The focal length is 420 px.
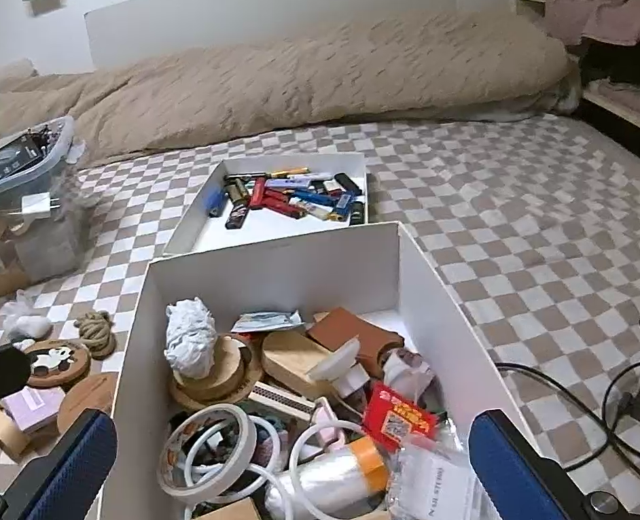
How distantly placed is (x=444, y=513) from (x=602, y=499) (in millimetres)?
220

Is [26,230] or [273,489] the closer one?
[273,489]

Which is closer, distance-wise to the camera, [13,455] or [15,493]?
[15,493]

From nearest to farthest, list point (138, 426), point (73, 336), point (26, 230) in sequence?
1. point (138, 426)
2. point (73, 336)
3. point (26, 230)

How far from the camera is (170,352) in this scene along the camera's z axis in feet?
1.124

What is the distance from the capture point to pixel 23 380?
12.4 centimetres

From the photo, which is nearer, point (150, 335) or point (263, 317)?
point (150, 335)

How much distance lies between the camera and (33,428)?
12.68 inches

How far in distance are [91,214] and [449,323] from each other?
27.75 inches

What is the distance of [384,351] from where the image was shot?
0.369 m

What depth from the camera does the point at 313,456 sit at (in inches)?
11.35

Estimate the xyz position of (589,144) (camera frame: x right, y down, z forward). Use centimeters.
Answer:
(66.1, -29.5, 85.2)

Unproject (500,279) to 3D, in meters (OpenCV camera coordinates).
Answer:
(0.236, 0.021, 0.513)

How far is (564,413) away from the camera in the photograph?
34.1 centimetres

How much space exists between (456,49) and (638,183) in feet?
1.851

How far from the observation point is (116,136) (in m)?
0.939

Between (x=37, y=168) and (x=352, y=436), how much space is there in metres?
0.527

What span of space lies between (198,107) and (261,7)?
17.04 inches

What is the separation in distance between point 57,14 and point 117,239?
36.48 inches

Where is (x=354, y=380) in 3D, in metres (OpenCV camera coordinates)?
(0.028, 0.097, 0.330)

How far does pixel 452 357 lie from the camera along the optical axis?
32.9 centimetres

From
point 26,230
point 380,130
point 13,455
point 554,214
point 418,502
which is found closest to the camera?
point 418,502

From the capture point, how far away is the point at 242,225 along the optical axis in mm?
660
